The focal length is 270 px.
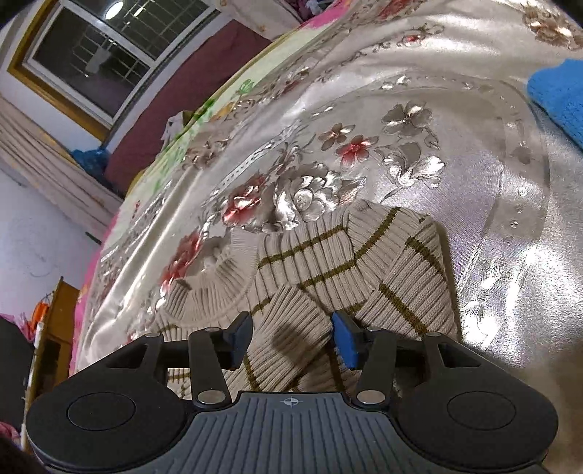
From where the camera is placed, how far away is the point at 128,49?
136.9 centimetres

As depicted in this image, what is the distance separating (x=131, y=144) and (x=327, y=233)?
212.1 centimetres

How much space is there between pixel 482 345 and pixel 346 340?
7.0 centimetres

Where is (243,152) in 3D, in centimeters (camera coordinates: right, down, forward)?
(-7.9, -16.0, 40.9)

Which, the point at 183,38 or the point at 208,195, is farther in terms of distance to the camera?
the point at 183,38

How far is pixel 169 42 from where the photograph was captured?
1.42m

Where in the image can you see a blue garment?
(561, 105)

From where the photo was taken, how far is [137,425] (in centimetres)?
4.1

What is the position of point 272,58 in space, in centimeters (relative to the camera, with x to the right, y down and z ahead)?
(-5.9, -56.9, 64.8)

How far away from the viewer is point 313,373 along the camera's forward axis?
0.14m

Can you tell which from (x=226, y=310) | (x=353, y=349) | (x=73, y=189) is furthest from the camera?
(x=73, y=189)

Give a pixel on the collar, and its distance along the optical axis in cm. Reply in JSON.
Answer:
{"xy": [218, 270], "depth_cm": 25.6}

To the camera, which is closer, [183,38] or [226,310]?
[226,310]

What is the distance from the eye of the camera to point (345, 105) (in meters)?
0.28

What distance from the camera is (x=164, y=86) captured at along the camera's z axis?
152.4 cm

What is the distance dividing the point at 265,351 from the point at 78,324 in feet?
3.13

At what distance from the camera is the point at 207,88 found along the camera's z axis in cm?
149.9

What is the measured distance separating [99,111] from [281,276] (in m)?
2.51

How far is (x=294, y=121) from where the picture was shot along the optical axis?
1.111 feet
